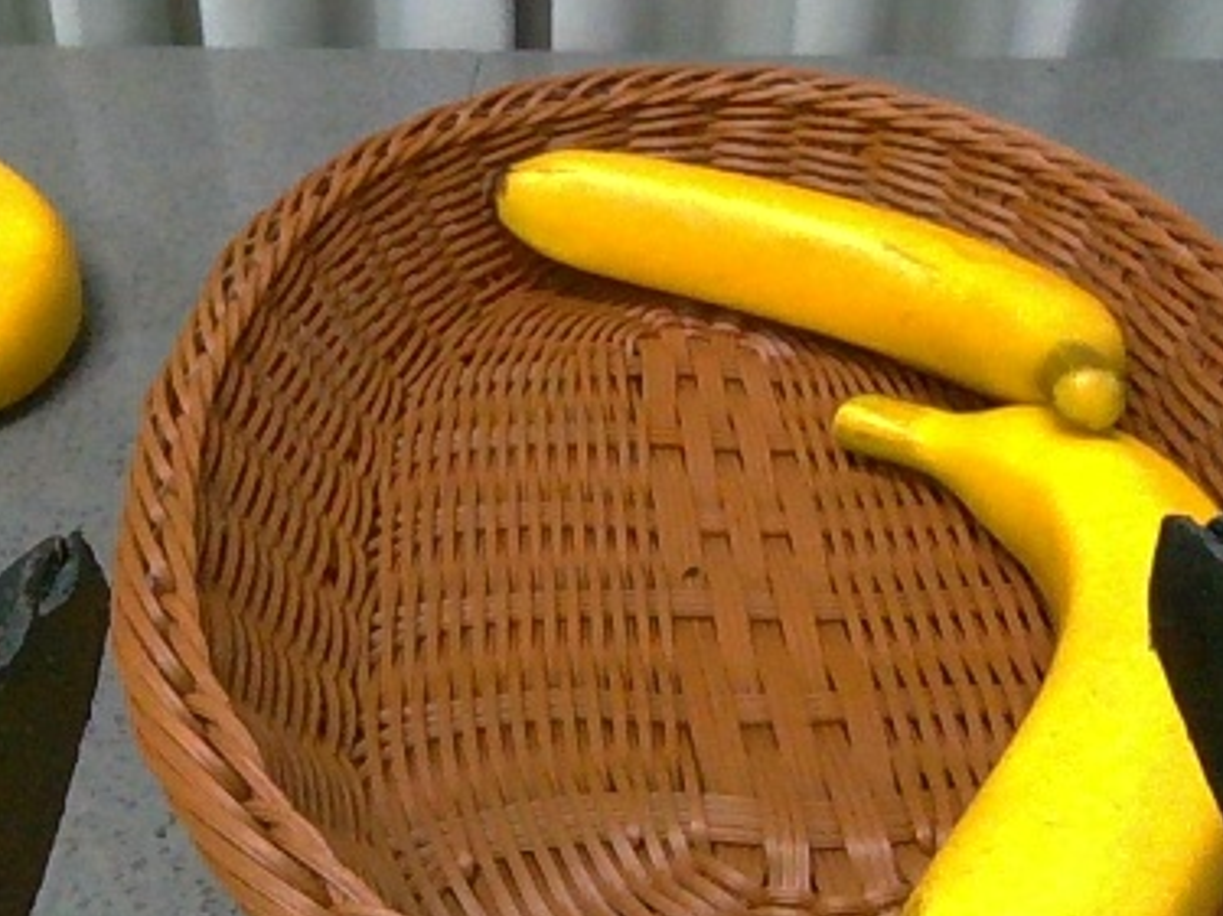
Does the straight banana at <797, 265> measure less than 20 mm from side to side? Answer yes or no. no
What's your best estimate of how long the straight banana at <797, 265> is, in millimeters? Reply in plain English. At full length, the straight banana at <797, 265> measures close to 178 mm.
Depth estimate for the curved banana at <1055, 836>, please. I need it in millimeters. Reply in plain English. Measured from the camera, the curved banana at <1055, 836> is 207 mm away.
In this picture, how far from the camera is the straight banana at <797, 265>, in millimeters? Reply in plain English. The estimated depth of the straight banana at <797, 265> from the camera is 369 mm.
